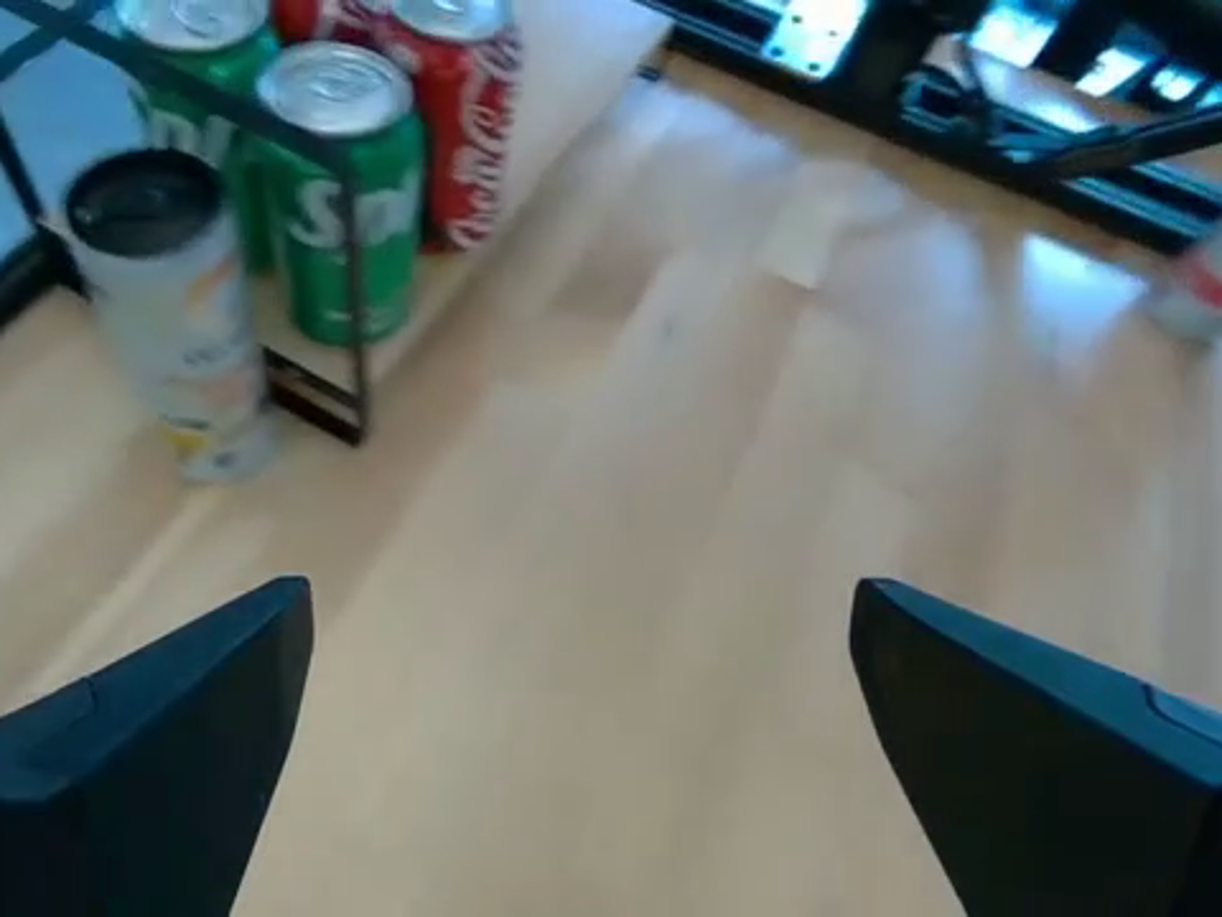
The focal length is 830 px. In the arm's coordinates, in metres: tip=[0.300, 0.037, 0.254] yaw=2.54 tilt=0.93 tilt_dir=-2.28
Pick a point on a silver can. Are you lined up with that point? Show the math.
Silver can: pixel (169, 289)
Going straight down, the gripper lands at: (437, 872)
Error right in the picture ≈ -0.111 m
Error up in the picture ≈ 0.167 m
Picture right, in the arm's axes = (cos(yaw), sin(yaw)) = (cos(2.54), sin(2.54)) = (-0.824, 0.566)
Picture up, in the arm's axes = (-sin(yaw), cos(yaw)) = (-0.566, -0.824)
Move = error right × picture right + error up × picture up = -0.111 × (-0.824, 0.566) + 0.167 × (-0.566, -0.824) = (-0.003, -0.200) m
New position = tip + move = (0.300, 0.037) + (-0.003, -0.200) = (0.297, -0.163) m
Distance to move = √((-0.003)² + (-0.200)²) = 0.200 m
Lined up (within 0.02 m)? 0.200 ≥ 0.02, so no
